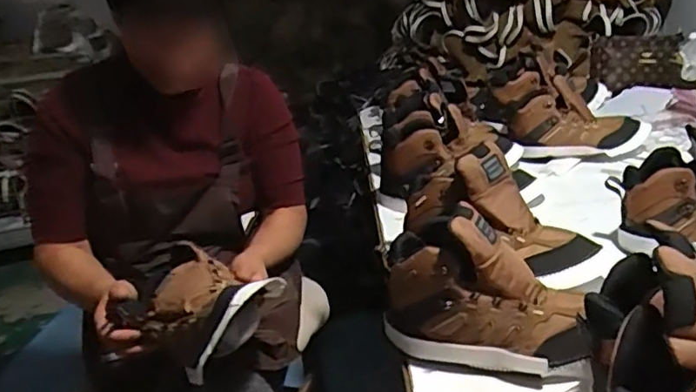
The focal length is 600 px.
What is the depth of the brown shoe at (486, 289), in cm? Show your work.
Edges: (388, 294), (584, 294)
Actual size parallel to the image plane ≈ 21.2 cm
Size in the image = 584 - 388 = 196 px
Depth = focal length · actual size / size in the image = 600 · 21.2 / 196 = 64.9 cm
